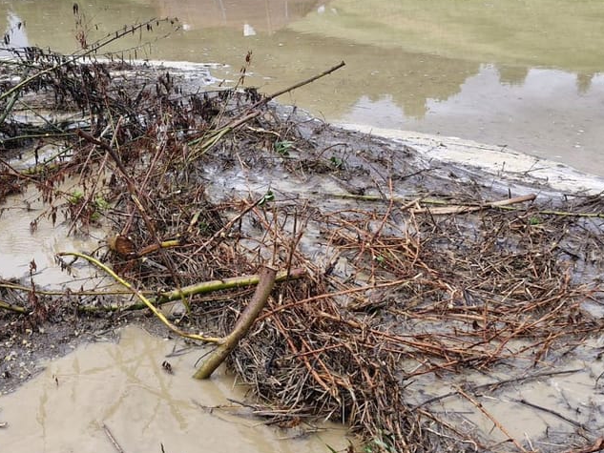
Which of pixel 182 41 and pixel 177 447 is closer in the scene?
pixel 177 447

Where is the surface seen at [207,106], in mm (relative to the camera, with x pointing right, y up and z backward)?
(-862, 1097, -6778)

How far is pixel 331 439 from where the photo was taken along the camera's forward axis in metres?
3.58

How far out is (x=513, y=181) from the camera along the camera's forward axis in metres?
6.41

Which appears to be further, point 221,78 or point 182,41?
point 182,41

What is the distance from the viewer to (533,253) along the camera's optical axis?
5002mm

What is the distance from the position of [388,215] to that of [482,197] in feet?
3.92

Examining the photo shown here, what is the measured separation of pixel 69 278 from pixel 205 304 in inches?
38.5

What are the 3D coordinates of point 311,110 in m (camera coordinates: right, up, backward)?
(0.09, 1.24, -8.05)

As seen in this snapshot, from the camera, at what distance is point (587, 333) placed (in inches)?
174

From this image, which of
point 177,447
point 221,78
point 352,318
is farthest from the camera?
point 221,78

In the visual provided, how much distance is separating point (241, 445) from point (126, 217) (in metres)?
2.11

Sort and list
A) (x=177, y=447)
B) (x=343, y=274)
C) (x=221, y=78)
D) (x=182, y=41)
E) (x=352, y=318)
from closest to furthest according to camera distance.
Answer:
(x=177, y=447), (x=352, y=318), (x=343, y=274), (x=221, y=78), (x=182, y=41)

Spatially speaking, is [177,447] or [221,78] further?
[221,78]

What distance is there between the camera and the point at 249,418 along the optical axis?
363cm

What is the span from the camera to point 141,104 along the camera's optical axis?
717cm

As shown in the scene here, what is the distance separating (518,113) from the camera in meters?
8.29

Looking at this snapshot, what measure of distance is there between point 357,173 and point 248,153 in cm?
96

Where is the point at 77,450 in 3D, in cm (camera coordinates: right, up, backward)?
(-101, -101, -335)

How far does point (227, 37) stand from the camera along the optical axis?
11282 mm

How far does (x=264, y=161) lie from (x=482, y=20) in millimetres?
7781

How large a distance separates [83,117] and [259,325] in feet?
11.0

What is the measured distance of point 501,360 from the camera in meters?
4.09
